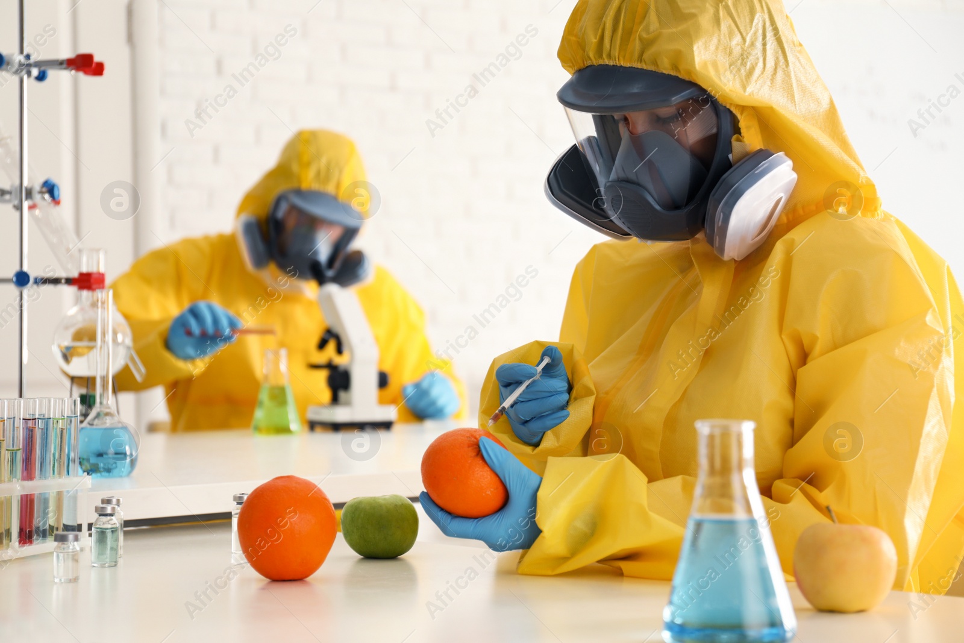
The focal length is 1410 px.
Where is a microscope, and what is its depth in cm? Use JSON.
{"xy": [354, 372], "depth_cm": 232.2}
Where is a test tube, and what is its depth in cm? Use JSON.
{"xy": [27, 469], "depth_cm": 125.0}
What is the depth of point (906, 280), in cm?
124.7
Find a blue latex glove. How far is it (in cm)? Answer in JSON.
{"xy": [504, 519], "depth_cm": 121.4}
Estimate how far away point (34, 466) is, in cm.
125.5
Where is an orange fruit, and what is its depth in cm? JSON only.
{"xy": [287, 528], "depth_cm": 115.9}
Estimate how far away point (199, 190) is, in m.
3.17
